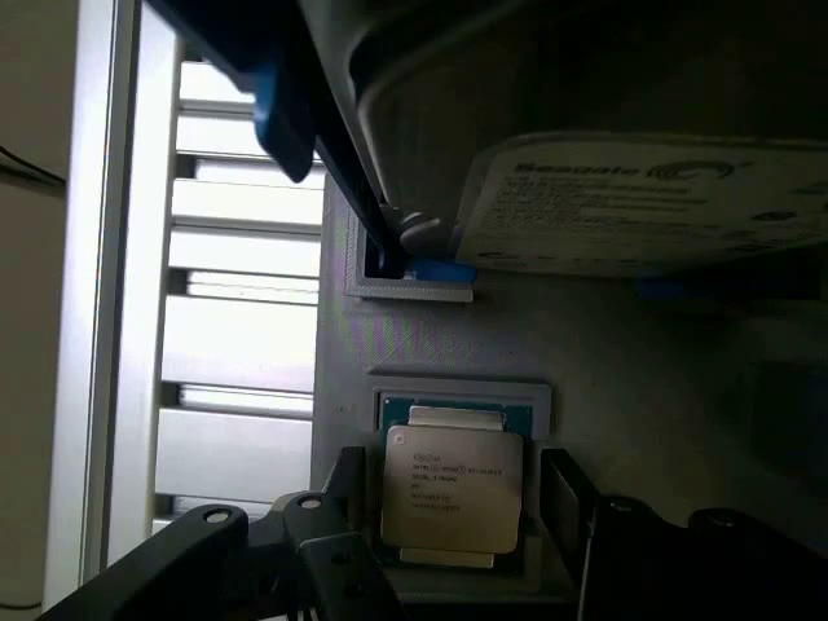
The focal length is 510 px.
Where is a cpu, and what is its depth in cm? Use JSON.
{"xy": [454, 485], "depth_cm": 15.0}
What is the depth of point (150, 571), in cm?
7.7
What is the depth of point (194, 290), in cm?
17.6
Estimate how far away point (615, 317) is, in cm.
16.3
